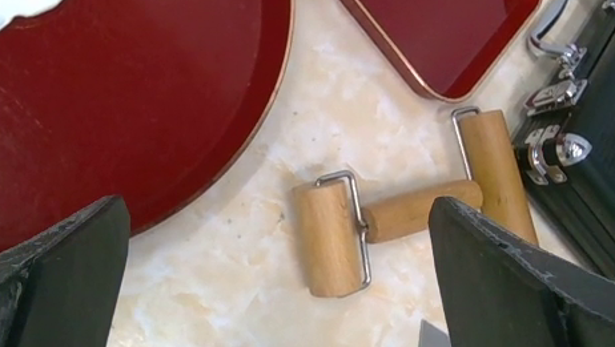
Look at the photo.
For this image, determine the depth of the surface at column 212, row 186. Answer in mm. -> 319 mm
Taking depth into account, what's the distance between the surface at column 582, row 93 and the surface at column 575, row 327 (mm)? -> 363 mm
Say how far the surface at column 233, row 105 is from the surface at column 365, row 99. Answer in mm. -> 94 mm
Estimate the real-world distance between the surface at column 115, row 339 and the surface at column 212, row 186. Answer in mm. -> 91 mm
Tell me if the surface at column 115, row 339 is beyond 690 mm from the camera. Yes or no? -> no
